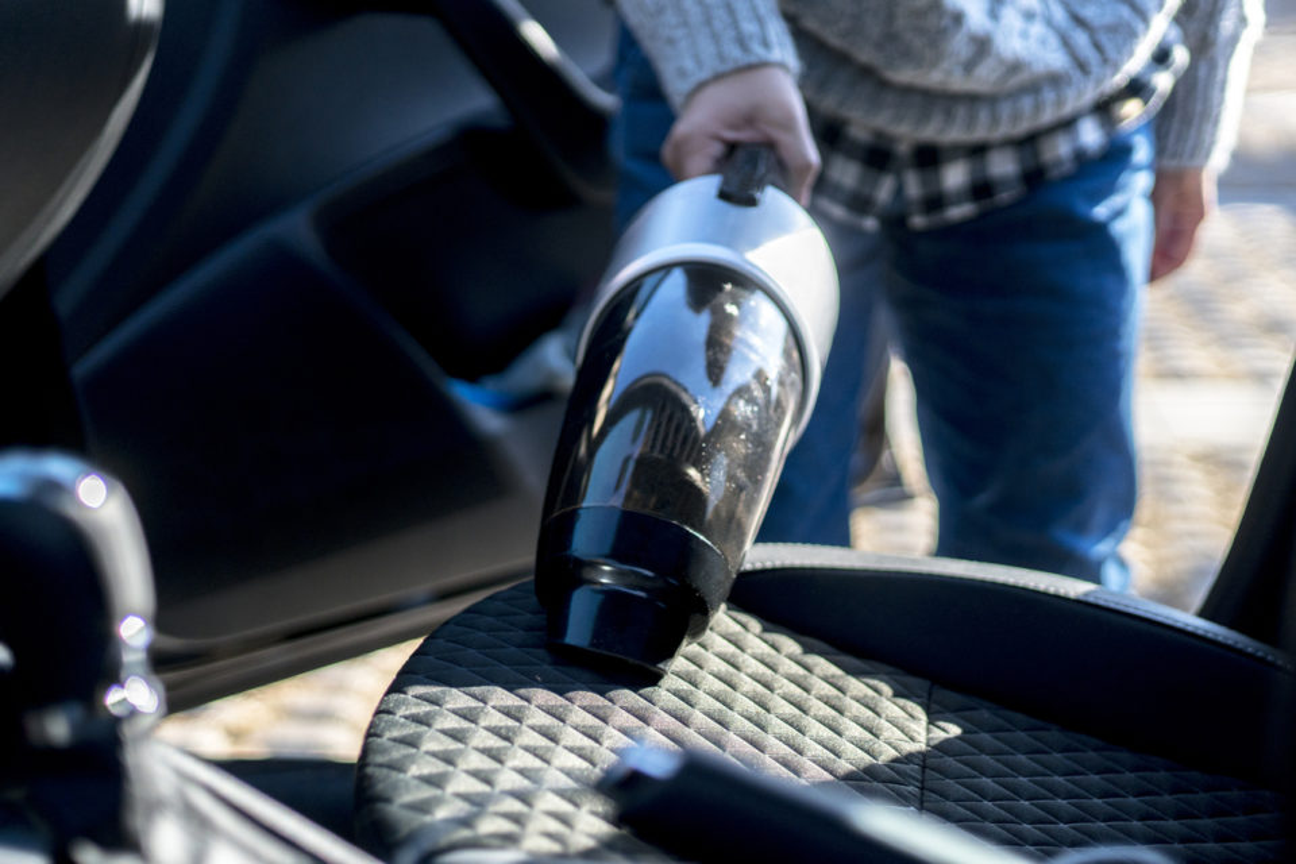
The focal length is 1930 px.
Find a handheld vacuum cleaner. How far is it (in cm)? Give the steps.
Pixel: (682, 409)
Edges: (601, 656), (767, 150)
Size in pixels = sqrt((767 - 601)^2 + (656 - 150)^2) = 533 px
Real size ≈ 30.2 cm
Depth = focal length * real size / size in pixels = 1930 * 30.2 / 533 = 109.4 cm
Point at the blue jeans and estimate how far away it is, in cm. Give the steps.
Pixel: (974, 358)
Edges: (617, 66), (1131, 483)
Size in pixels = sqrt((1131 - 617)^2 + (483 - 66)^2) = 662 px
Real size ≈ 50.0 cm
Depth = focal length * real size / size in pixels = 1930 * 50.0 / 662 = 145.8 cm
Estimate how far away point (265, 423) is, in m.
1.514
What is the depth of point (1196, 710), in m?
1.097
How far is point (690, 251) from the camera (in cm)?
112.6
